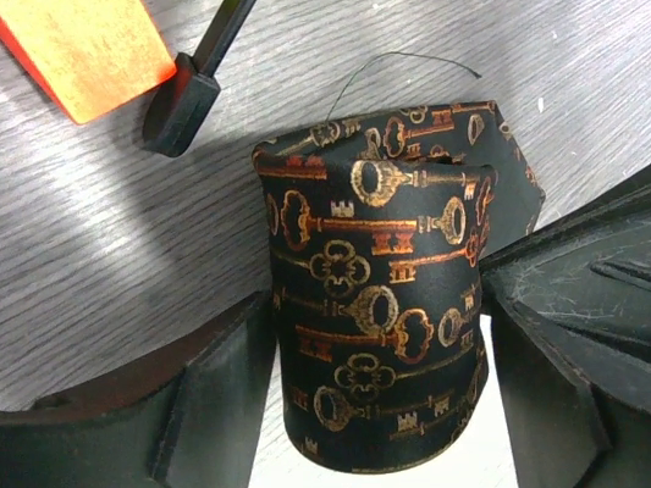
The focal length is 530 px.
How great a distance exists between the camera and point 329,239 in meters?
0.106

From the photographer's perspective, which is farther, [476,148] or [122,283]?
[476,148]

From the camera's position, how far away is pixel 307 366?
0.118 meters

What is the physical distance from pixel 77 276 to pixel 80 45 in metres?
0.051

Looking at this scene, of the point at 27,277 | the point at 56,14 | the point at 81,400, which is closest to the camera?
the point at 81,400

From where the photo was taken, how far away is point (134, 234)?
0.133 metres

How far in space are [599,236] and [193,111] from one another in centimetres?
10.5

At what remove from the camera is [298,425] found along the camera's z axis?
0.406 ft

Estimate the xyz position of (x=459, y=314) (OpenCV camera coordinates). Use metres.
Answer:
(0.030, 0.016, 0.114)

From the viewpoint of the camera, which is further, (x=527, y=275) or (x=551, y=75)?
(x=551, y=75)

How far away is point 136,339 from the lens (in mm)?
138

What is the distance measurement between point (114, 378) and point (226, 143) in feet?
0.233

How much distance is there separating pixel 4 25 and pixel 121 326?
6.9cm

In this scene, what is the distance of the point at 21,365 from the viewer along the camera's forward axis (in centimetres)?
12.5

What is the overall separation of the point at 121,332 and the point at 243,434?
0.135 feet

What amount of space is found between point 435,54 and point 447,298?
10.0 centimetres

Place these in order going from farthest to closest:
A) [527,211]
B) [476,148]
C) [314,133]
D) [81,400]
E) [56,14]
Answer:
[527,211] > [476,148] > [314,133] > [56,14] > [81,400]

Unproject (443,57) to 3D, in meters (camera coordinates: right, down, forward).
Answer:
(0.041, -0.065, 0.178)

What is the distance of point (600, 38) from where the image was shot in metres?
0.232

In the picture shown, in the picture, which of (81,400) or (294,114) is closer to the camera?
(81,400)

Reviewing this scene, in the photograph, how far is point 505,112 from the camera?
0.666 feet

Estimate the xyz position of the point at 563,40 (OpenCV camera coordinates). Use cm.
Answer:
(10.3, -8.8, 21.6)

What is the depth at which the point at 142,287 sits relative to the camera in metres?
0.136
